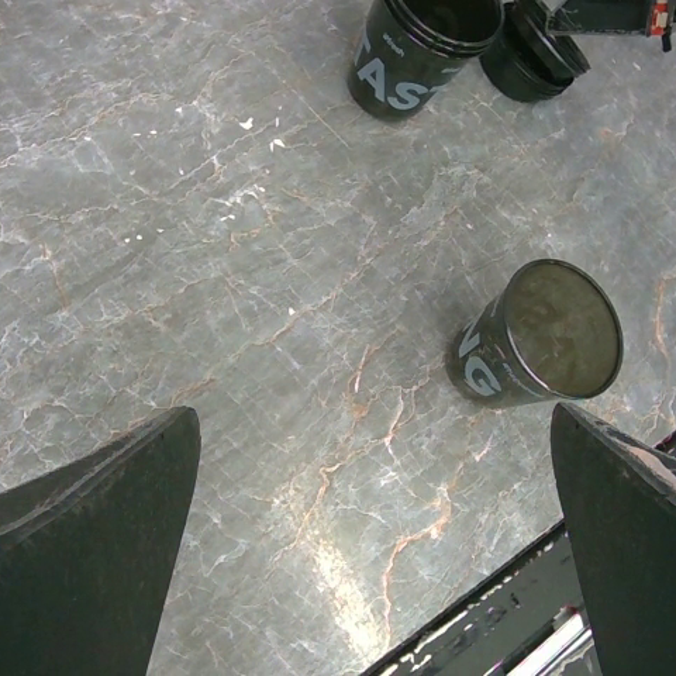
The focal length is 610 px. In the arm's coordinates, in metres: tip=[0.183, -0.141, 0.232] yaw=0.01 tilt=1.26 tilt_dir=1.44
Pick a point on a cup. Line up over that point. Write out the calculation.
Cup: pixel (538, 351)
Going straight down, the gripper lands at: (221, 500)
Offset right in the picture ≈ 0.157 m
Offset up in the picture ≈ 0.079 m
Picture right, in the arm's axes = (cos(yaw), sin(yaw)) = (cos(0.01), sin(0.01)) = (1.000, 0.010)
Picture up, in the arm's axes = (-sin(yaw), cos(yaw)) = (-0.010, 1.000)
Move = offset right × picture right + offset up × picture up = 0.157 × (1.000, 0.010) + 0.079 × (-0.010, 1.000) = (0.156, 0.081) m
Target = tip + move = (0.183, -0.141) + (0.156, 0.081) = (0.339, -0.060) m
Length of the move = √(0.156² + 0.081²) = 0.176 m
Already lined up (within 0.02 m)? 0.176 ≥ 0.02, so no
